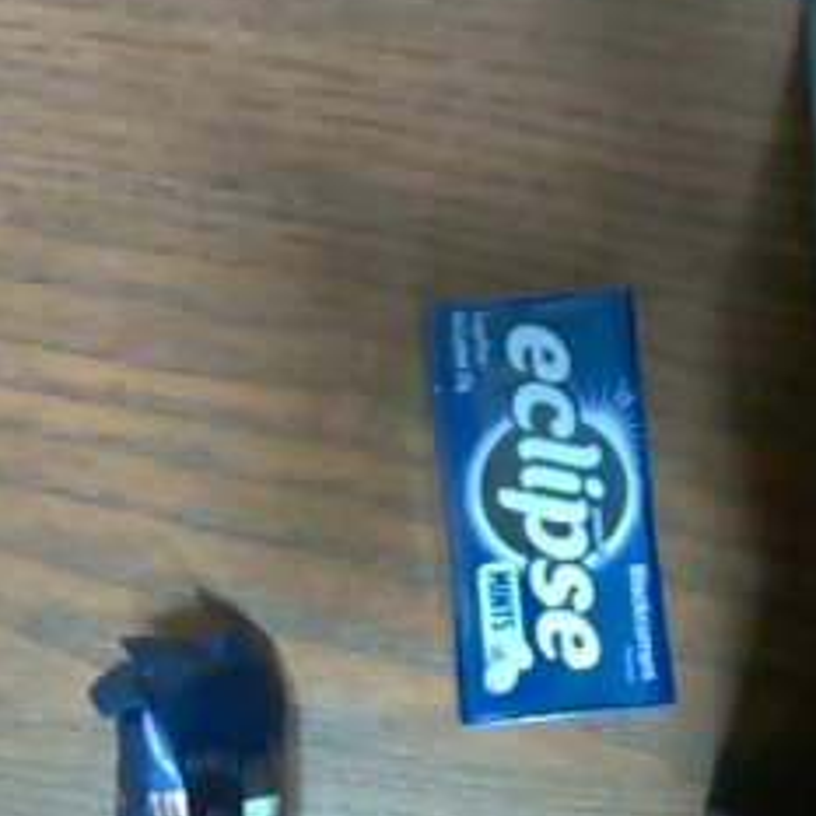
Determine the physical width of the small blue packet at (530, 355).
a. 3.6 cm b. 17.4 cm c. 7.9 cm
a
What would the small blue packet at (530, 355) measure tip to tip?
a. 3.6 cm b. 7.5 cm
b
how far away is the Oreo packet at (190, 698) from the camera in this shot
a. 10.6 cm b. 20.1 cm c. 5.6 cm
b
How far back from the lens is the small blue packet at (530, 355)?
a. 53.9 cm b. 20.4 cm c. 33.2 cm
b
